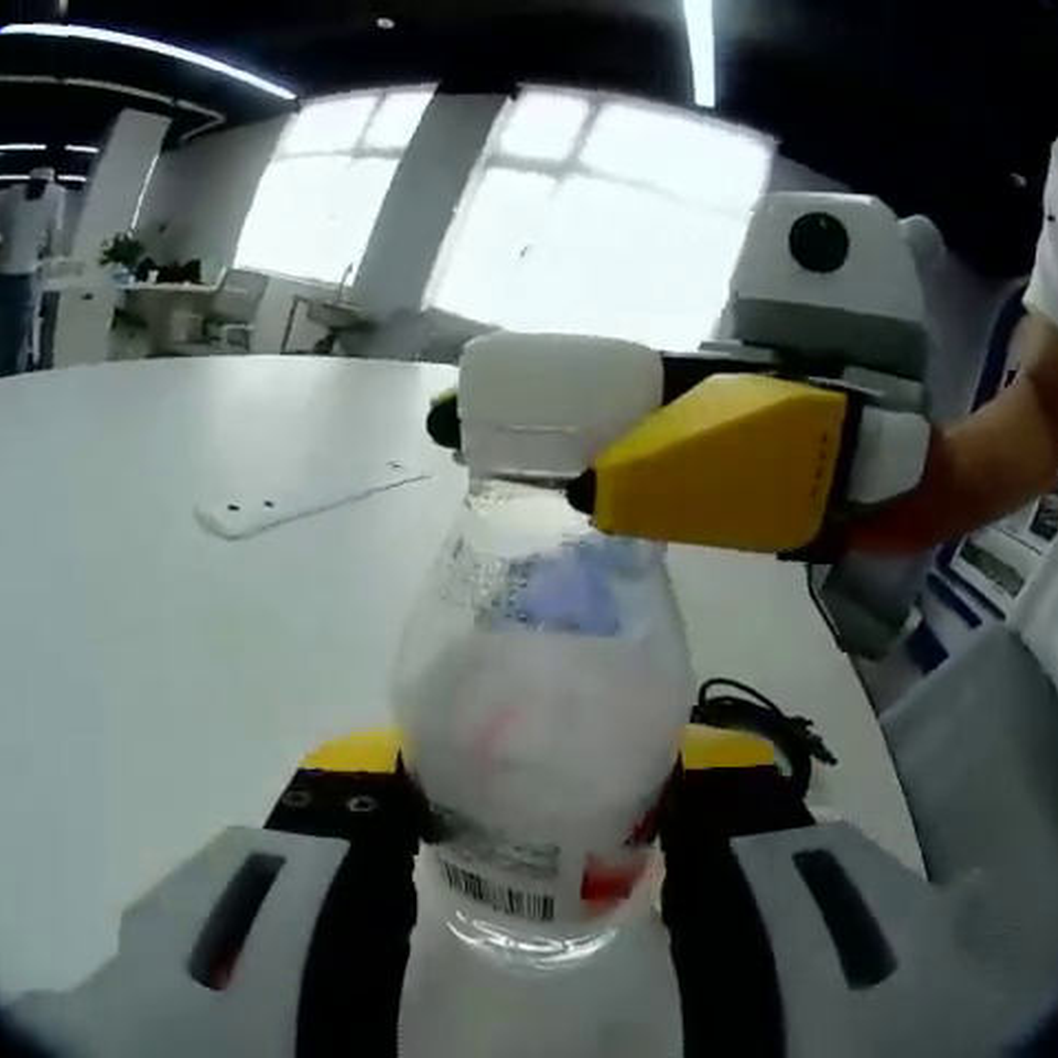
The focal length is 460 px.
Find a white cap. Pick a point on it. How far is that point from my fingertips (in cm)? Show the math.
Where the fingertips would meet: at (530, 703), depth ≈ 12.4 cm
White cap: at (543, 397), depth ≈ 6.5 cm
Ahead = object depth - fingertip depth = 6.5 - 12.4 = -5.9 cm
Right of the fingertips ≈ 0.3 cm
Down from the fingertips ≈ -6.9 cm
Distance = sqrt(ahead^2 + right^2 + down^2) = sqrt((-5.9)^2 + 0.3^2 + (-6.9)^2) = 9.1 cm
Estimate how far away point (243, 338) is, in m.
2.24
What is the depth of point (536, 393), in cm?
6.5
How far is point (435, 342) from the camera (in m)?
2.38
